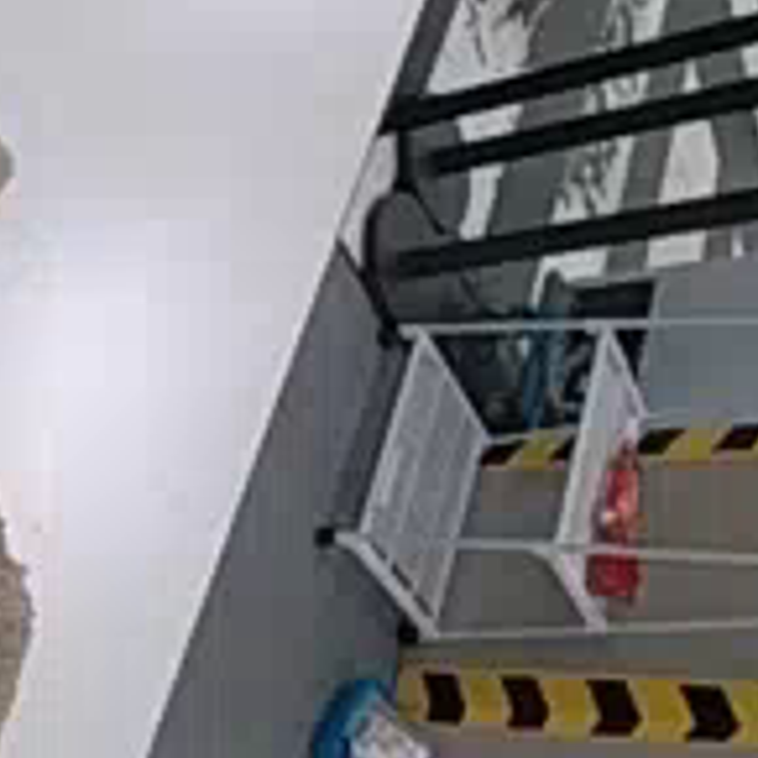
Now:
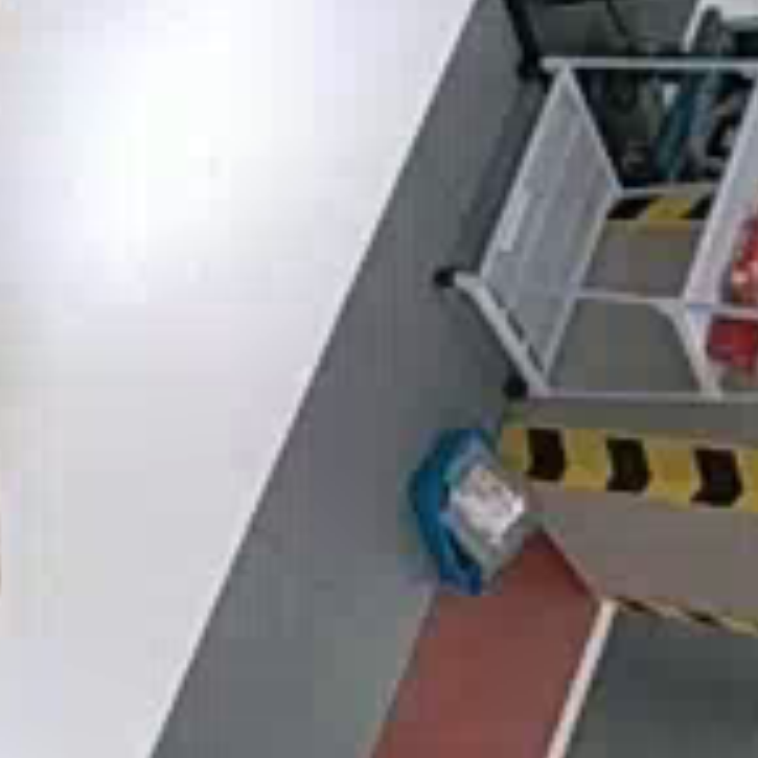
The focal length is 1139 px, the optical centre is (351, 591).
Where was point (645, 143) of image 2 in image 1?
[506, 394]
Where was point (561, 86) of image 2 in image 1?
[421, 349]
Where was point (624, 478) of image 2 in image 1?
[523, 715]
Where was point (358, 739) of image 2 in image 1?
out of view
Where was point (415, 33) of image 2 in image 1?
[244, 373]
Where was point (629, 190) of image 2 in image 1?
[497, 438]
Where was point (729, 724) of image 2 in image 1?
out of view
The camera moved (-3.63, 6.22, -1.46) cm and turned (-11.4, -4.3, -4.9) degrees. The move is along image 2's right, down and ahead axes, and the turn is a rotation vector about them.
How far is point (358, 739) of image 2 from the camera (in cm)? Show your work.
Match in image 1: out of view, so can't triangulate
Depth ≈ 226.2 cm
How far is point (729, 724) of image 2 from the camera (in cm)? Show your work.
Match in image 1: out of view, so can't triangulate
Depth ≈ 442.3 cm
